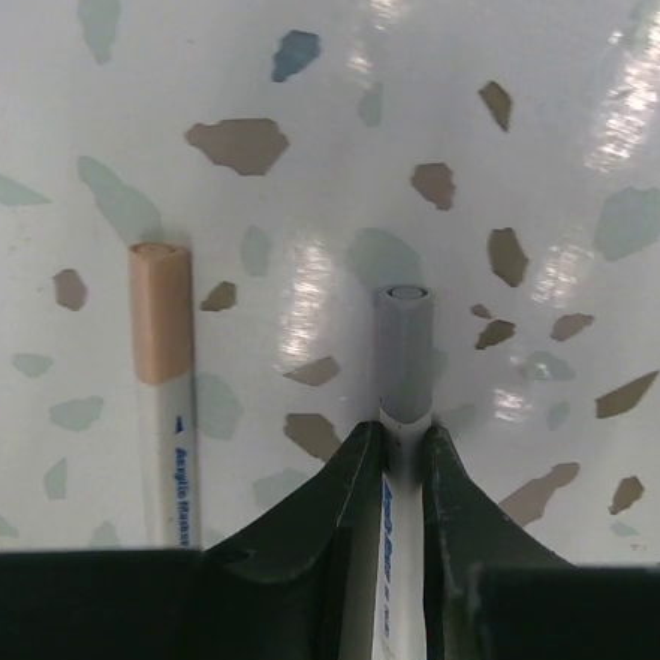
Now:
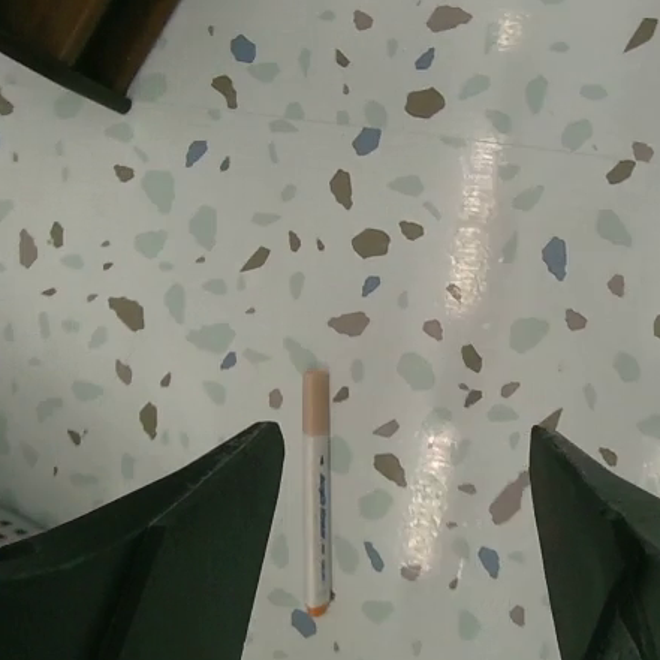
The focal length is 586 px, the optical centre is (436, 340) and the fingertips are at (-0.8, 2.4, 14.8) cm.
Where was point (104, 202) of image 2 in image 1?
out of view
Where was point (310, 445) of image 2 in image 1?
[152, 400]
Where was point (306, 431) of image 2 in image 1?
[141, 374]
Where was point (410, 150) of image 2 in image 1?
out of view
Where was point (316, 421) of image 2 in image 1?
[163, 354]
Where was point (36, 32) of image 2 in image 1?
out of view
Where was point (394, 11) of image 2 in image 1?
out of view
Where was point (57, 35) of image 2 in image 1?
out of view
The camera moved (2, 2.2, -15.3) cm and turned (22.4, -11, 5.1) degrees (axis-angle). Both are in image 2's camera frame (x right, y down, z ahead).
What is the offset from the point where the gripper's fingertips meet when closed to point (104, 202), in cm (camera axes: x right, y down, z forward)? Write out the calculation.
In image 1: out of view, so can't triangulate
Estimated depth ≈ 31.0 cm
Right of the camera ≈ -17.8 cm
Down from the camera ≈ -7.4 cm
Offset = (right, down, depth) - fingertips = (-17.8, -7.4, 31.0) - (-0.8, 2.4, 14.8) = (-17.0, -9.8, 16.2) cm
Would the fingertips close on that exact spot? no
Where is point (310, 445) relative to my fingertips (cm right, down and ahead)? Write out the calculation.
In image 1: (152, 400)
Lens distortion: small
Without the rotation = (152, 400) rotated by (-22.4, 11, -5.1) degrees = (272, 663)
Disparity in y = 663 - 445 = 218 px
Pixels from centre = 663 - 340 = 323 px
Depth = (focal length * move down - pixels from centre * move ahead) / disparity = (586 * 2.2 - 323 * (-15.3)) / 218 = (1289.2 - (-4941.9)) / 218 = 6231.1 / 218 = 28.6 cm
Right of the camera = (x - centre x) * depth / focal length = (310 - 436) * 28.6 / 586 = -6.1 cm
Down from the camera = (y - centre y) * depth / focal length = (445 - 340) * 28.6 / 586 = 5.1 cm
Offset = (right, down, depth) - fingertips = (-6.1, 5.1, 28.6) - (-0.8, 2.4, 14.8) = (-5.3, 2.7, 13.8) cm
Would the fingertips close on that exact spot? no
